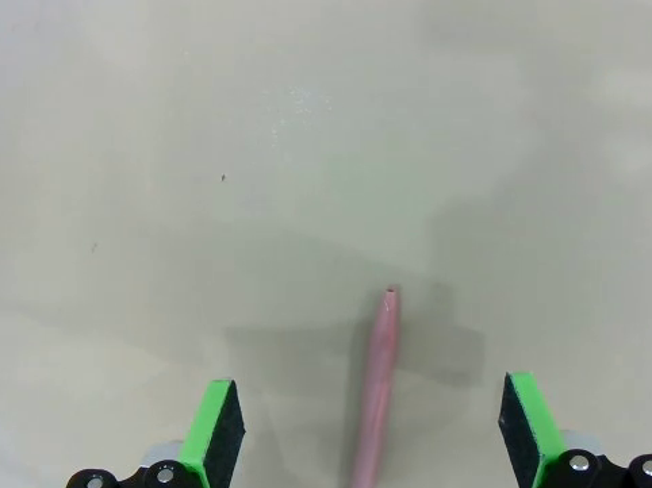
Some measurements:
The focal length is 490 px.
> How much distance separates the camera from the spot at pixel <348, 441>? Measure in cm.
It's 17.8 centimeters away.
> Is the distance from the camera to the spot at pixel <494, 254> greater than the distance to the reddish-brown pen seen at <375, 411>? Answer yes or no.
No
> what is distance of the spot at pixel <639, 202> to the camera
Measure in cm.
13.0 centimeters or so.
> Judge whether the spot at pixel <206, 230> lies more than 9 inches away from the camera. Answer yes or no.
No
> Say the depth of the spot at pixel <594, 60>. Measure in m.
It's about 0.119 meters away.
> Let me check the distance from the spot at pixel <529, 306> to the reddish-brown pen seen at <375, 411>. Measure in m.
That's roughly 0.065 meters.
